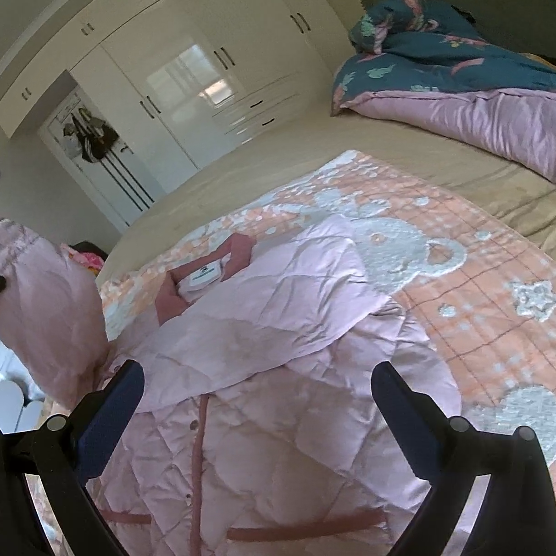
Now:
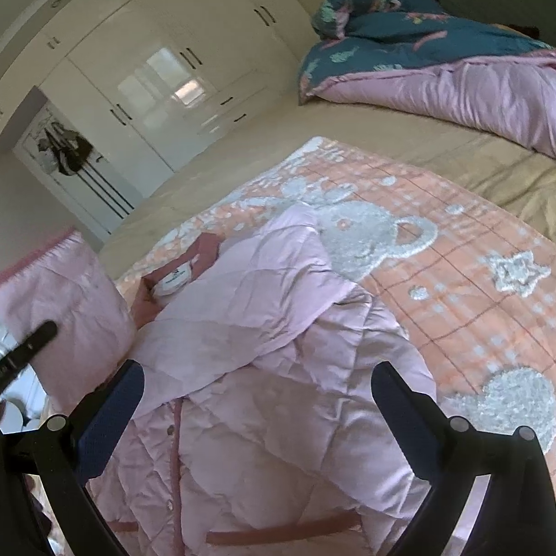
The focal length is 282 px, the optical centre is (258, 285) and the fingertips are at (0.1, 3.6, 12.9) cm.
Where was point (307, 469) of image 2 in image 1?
[337, 469]
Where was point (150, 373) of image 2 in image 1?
[177, 367]
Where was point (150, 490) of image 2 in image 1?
[168, 483]
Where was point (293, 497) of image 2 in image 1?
[322, 495]
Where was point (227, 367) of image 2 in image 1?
[259, 367]
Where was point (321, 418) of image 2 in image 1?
[354, 421]
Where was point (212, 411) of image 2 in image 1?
[240, 408]
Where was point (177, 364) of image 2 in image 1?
[206, 360]
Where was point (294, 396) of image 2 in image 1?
[327, 398]
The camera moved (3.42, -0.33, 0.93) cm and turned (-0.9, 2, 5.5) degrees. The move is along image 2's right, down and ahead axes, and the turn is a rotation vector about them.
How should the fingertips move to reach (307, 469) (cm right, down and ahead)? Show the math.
Same point in image 1: (337, 469)
Lens distortion: too large to triangulate
Depth by eye ≈ 18.5 cm
Right of the camera ≈ 3.8 cm
Down from the camera ≈ 14.5 cm
From the fingertips = (right, down, depth) - fingertips = (3.8, 14.5, 18.5) - (0.1, 3.6, 12.9) = (3.7, 10.9, 5.6) cm
Between the fingers? no
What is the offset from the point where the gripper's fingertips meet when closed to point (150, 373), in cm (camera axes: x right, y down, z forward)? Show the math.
Same point in image 1: (177, 367)
Lens distortion: too large to triangulate
Depth by eye ≈ 33.4 cm
Right of the camera ≈ -14.0 cm
Down from the camera ≈ 11.4 cm
From the fingertips = (right, down, depth) - fingertips = (-14.0, 11.4, 33.4) - (0.1, 3.6, 12.9) = (-14.1, 7.8, 20.5) cm
Between the fingers? no
